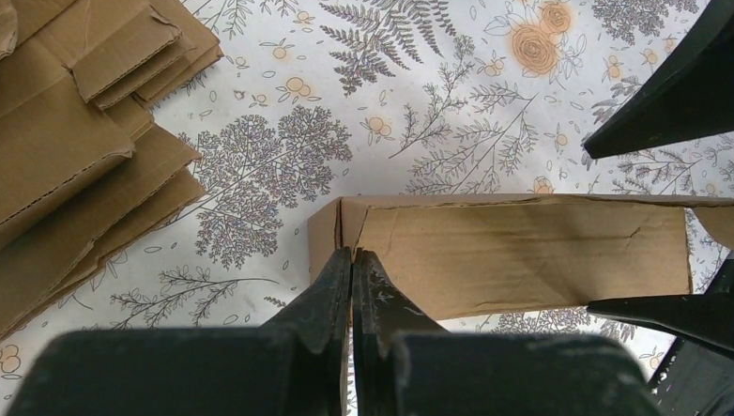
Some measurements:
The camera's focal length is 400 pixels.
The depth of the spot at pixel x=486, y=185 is 288 millimetres.
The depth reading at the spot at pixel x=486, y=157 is 293 millimetres.
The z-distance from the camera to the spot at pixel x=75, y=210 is 187 millimetres.
